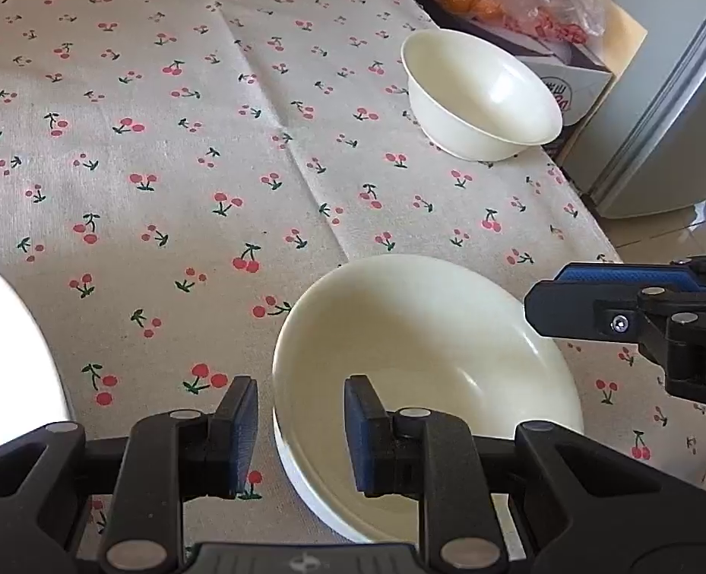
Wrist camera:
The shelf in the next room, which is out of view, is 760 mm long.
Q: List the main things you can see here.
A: Two cream bowls, part of a white object, patterned tablecloth, cardboard box, plastic bag, black gripper parts
Q: What's the 3D distance point x=446, y=398 to point x=51, y=113? Roughly is fine.
A: about 25 centimeters
Q: Guess how far the cream bowl at x=428, y=349 is from the lens. Roughly is fine.
A: about 20 centimeters
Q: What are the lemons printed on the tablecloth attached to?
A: They're cherries, not lemons, on green stems.
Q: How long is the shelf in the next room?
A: 760 mm
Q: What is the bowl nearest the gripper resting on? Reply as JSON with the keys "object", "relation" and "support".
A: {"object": "bowl", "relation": "on", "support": "tablecloth"}
Q: Which is nearer to the camera, would you say: point x=199, y=19 or point x=446, y=398?
A: point x=446, y=398
